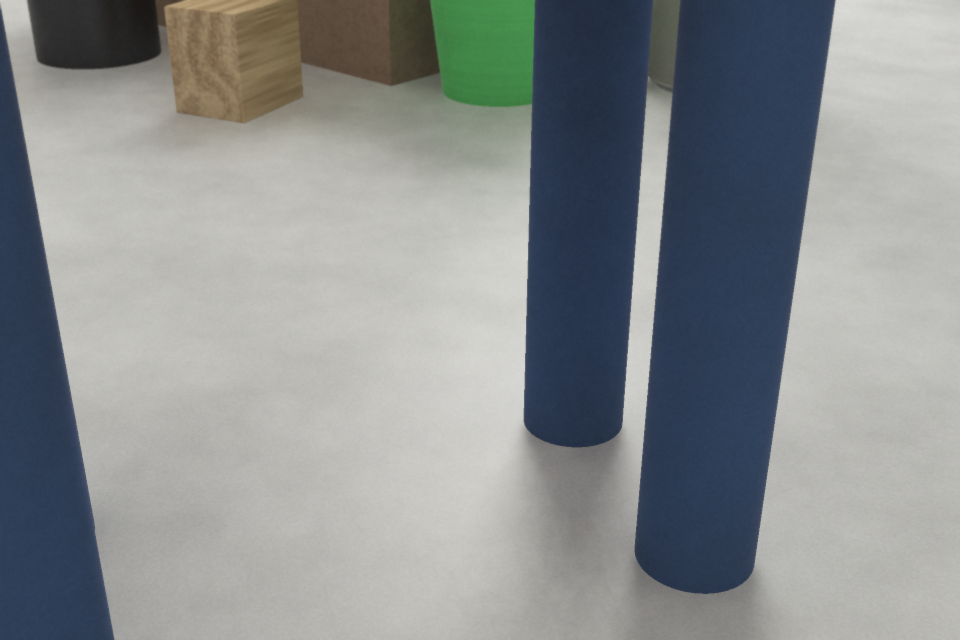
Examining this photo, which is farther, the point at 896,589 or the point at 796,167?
the point at 896,589

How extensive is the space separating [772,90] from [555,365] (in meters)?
0.114

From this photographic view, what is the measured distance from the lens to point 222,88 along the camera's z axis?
56.6 cm

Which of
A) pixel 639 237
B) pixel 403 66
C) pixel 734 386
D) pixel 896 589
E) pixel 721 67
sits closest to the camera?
pixel 721 67

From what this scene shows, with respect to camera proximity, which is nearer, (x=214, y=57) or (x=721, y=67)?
(x=721, y=67)

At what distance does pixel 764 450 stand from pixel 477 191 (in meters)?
0.262

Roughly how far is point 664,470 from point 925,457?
0.099 metres

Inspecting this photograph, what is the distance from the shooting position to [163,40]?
726mm

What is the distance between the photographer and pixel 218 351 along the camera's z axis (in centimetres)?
35.7

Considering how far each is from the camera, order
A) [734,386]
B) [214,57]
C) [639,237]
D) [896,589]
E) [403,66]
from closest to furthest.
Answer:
1. [734,386]
2. [896,589]
3. [639,237]
4. [214,57]
5. [403,66]

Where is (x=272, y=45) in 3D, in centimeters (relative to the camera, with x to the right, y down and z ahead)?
(-10.5, -13.9, 57.8)

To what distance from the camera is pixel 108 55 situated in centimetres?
66.0

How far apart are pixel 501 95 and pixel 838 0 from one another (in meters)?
0.382

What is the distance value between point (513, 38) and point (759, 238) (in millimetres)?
383

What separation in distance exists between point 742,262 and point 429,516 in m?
0.107

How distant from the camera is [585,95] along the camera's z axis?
26.6 cm

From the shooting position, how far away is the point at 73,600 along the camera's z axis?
0.197m

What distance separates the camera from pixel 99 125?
22.26 inches

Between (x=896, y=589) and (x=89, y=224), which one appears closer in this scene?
(x=896, y=589)

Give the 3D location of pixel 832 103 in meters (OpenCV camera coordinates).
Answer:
(0.188, -0.115, 0.608)

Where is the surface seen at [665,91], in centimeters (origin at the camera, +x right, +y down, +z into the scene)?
(10.2, -12.5, 62.7)

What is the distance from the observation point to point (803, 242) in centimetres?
43.8

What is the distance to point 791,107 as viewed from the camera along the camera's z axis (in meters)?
0.207
